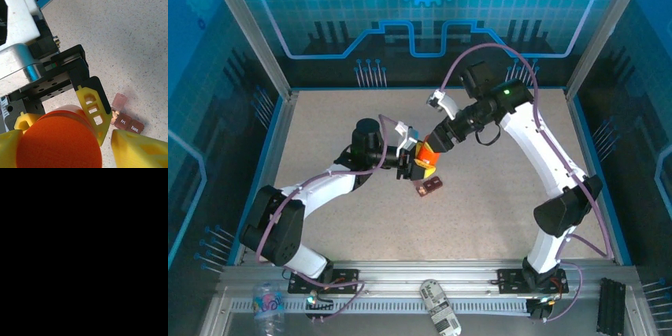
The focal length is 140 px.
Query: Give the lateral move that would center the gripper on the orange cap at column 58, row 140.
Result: left: 0.5 centimetres
